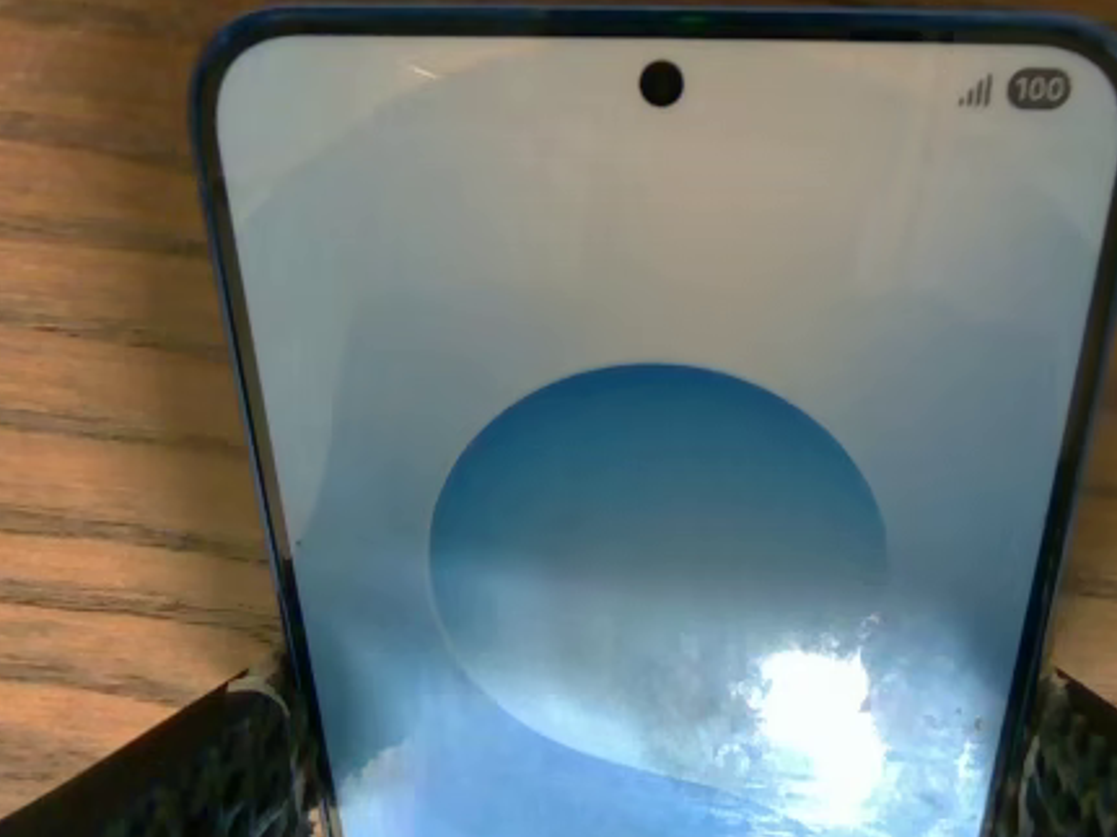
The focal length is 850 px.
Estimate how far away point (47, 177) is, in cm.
7.5
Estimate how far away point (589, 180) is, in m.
0.068
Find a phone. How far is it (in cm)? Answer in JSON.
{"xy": [672, 263], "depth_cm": 7.0}
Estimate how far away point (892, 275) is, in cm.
7.0
